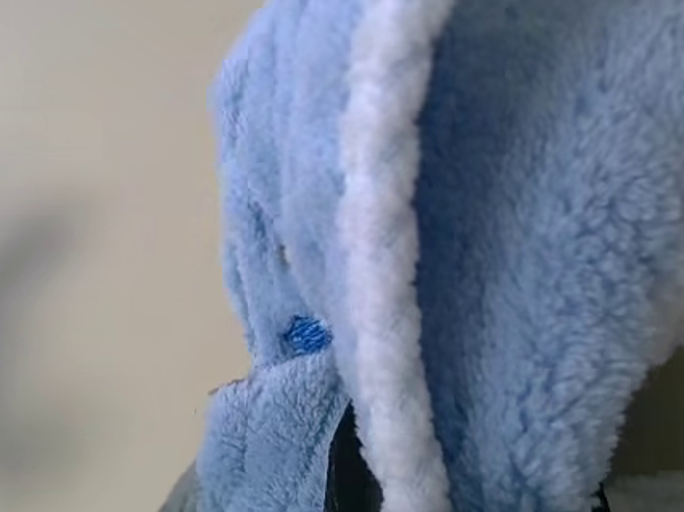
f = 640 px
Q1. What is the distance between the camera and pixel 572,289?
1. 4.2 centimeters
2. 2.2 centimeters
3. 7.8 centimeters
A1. 3.

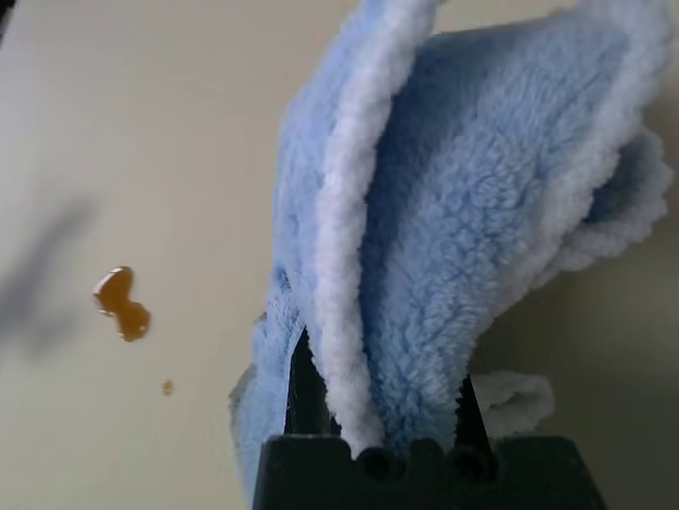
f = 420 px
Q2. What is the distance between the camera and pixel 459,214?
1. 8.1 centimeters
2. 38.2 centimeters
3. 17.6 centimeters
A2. 1.

